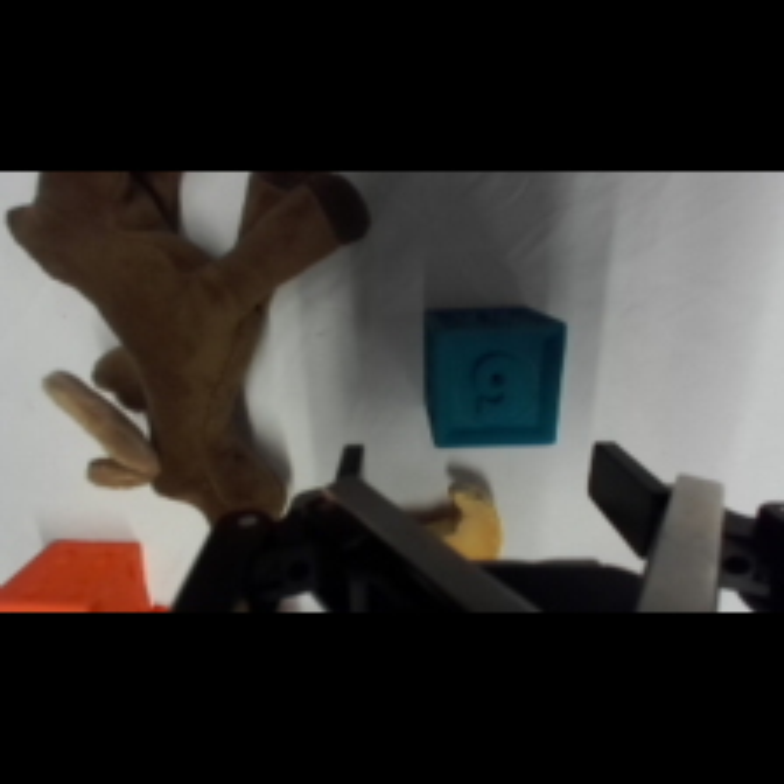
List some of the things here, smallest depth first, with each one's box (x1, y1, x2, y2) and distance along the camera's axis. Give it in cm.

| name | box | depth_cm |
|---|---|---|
| brown plush toy | [7, 172, 371, 522] | 17.4 |
| teal toy block | [427, 308, 567, 448] | 18.6 |
| orange plastic object | [0, 542, 150, 612] | 24.2 |

